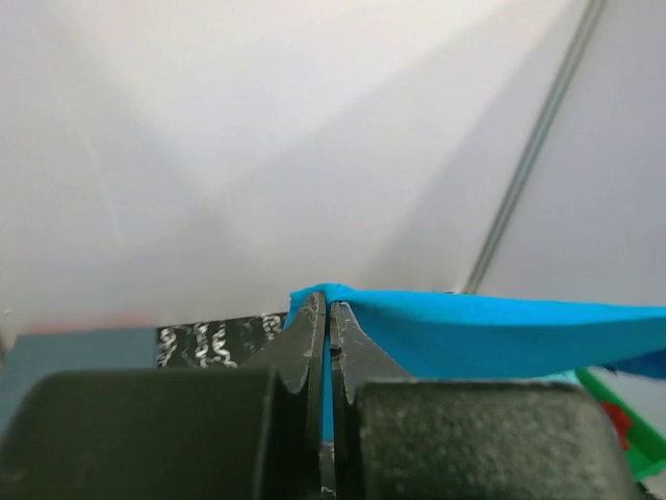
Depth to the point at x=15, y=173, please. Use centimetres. 63.1 centimeters
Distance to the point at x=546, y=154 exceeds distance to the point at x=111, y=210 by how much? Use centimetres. 29.7 centimeters
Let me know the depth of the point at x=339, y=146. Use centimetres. 83.2 centimeters
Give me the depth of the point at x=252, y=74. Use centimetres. 68.7 centimeters
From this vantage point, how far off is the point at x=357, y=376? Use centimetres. 7.7 centimeters
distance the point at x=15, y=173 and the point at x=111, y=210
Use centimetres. 14.7 centimeters
